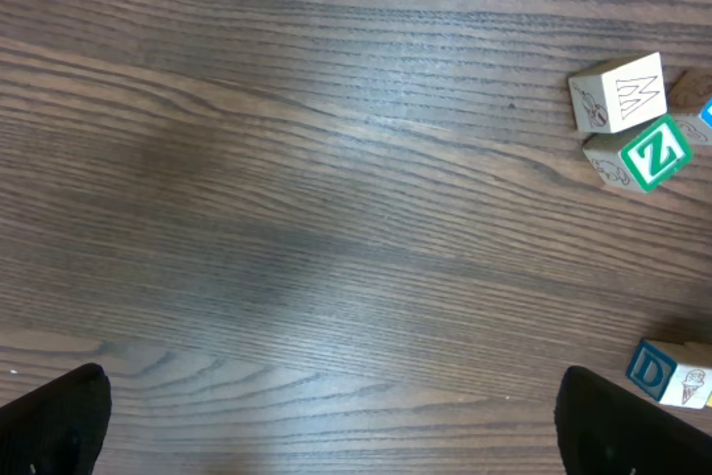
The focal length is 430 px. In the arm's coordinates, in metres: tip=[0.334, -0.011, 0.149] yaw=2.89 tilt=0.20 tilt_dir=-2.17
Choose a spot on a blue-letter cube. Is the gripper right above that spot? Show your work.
Blue-letter cube: at (655, 370)
Spot straight below the gripper: (307, 224)
Error right in the picture ≈ 0.220 m
Error up in the picture ≈ -0.092 m
Picture right, in the arm's axes = (cos(yaw), sin(yaw)) = (cos(2.89), sin(2.89)) = (-0.969, 0.249)
Picture up, in the arm's axes = (-sin(yaw), cos(yaw)) = (-0.249, -0.969)
Move = error right × picture right + error up × picture up = 0.220 × (-0.969, 0.249) + (-0.092) × (-0.249, -0.969) = (-0.190, 0.144) m
New position = tip + move = (0.334, -0.011) + (-0.190, 0.144) = (0.144, 0.133) m
Distance to move = √((-0.190)² + 0.144²) = 0.238 m
Lined up (within 0.02 m)? 0.238 ≥ 0.02, so no
